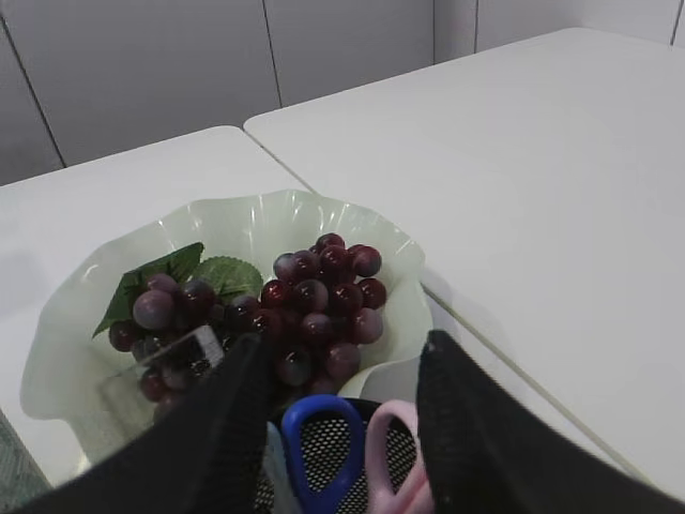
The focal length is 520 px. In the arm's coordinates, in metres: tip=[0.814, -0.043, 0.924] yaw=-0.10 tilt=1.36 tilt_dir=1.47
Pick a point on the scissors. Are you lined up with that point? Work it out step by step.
Scissors: pixel (353, 450)
Where the gripper would land if it went straight down: (344, 489)
Error right in the image ≈ 0.003 m
Error up in the image ≈ 0.010 m
Image right, in the arm's axes = (cos(yaw), sin(yaw)) = (cos(-0.10), sin(-0.10)) = (0.995, -0.100)
Image up, in the arm's axes = (-sin(yaw), cos(yaw)) = (0.100, 0.995)
Move = error right × image right + error up × image up = 0.003 × (0.995, -0.100) + 0.010 × (0.100, 0.995) = (0.004, 0.010) m
Target = tip + move = (0.814, -0.043) + (0.004, 0.010) = (0.818, -0.033) m
Length of the move = √(0.004² + 0.010²) = 0.011 m
Lined up (within 0.02 m)? 0.011 < 0.02, so yes
